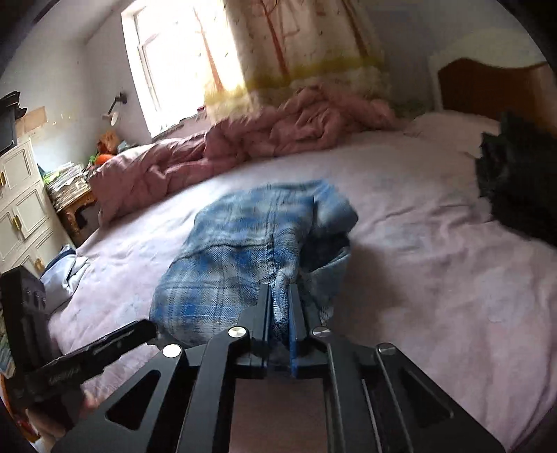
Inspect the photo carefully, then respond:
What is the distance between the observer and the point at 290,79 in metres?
1.076

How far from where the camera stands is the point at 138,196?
2.524ft

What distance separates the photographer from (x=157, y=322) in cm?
14.9

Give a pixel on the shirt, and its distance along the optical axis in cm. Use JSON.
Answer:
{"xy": [243, 244], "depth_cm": 18.1}

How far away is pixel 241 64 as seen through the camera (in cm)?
100.3

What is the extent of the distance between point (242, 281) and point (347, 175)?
41.0 cm

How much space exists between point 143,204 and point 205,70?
1006 millimetres

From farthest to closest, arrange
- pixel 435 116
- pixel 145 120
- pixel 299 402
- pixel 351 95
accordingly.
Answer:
pixel 145 120
pixel 351 95
pixel 435 116
pixel 299 402

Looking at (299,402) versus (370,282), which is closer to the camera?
(299,402)

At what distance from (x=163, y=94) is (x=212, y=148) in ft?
4.173

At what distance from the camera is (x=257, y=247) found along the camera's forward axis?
0.575ft

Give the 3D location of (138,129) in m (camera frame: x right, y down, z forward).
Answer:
(-1.252, -0.946, 1.443)

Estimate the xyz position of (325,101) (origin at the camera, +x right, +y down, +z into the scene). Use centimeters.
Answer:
(22.5, -63.2, 85.9)

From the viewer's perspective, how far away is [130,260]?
414mm

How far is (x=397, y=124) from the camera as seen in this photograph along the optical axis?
77.5 centimetres

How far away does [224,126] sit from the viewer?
0.819 metres

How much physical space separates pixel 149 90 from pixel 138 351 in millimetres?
2127

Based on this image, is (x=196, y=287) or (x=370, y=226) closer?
(x=196, y=287)
